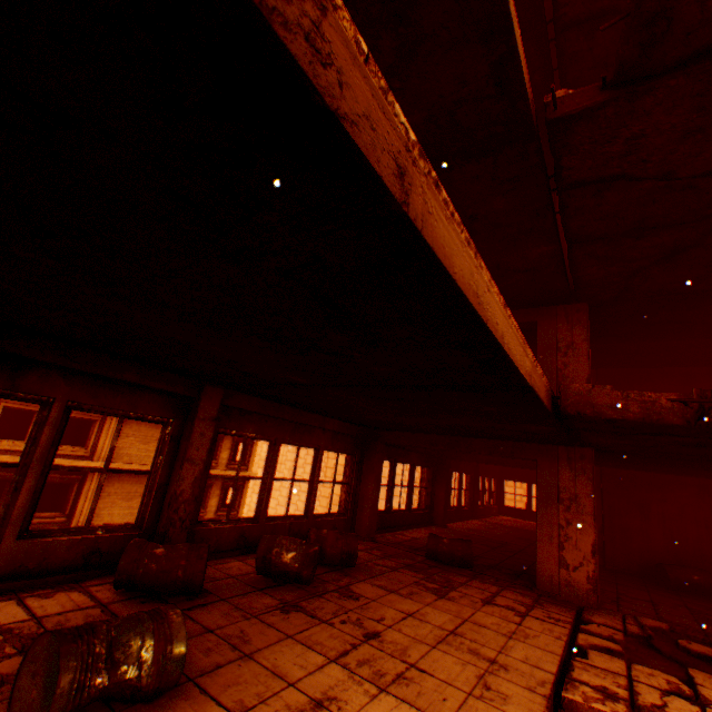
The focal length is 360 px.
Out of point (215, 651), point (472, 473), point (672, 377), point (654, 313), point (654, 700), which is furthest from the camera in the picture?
point (472, 473)

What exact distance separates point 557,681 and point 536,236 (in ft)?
19.0

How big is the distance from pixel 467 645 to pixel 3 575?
5108 mm

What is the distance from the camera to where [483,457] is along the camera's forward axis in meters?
12.4

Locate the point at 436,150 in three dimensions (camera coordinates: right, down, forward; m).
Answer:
(1.01, -2.58, 4.48)

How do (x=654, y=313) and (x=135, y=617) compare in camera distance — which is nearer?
(x=135, y=617)

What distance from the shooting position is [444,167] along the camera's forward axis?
4.70 metres

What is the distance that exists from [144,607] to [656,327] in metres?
10.6

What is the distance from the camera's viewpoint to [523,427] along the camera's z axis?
549 cm

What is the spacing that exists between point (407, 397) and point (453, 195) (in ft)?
9.93

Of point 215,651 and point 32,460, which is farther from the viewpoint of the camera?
point 32,460

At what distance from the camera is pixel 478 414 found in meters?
4.91

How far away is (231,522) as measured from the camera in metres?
6.17

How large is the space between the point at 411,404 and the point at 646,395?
8.52 ft

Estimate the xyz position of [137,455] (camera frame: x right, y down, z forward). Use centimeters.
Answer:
(-1224, 558, 1994)

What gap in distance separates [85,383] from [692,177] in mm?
7857

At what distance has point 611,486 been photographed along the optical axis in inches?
403

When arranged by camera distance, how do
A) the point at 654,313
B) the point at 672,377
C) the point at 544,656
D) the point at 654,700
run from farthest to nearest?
the point at 672,377
the point at 654,313
the point at 544,656
the point at 654,700

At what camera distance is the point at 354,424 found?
8969mm

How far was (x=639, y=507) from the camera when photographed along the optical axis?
9.78 meters

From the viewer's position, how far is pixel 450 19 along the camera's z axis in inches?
124

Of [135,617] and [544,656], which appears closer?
[135,617]

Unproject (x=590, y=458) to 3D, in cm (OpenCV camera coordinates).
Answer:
(437, 192, 664)
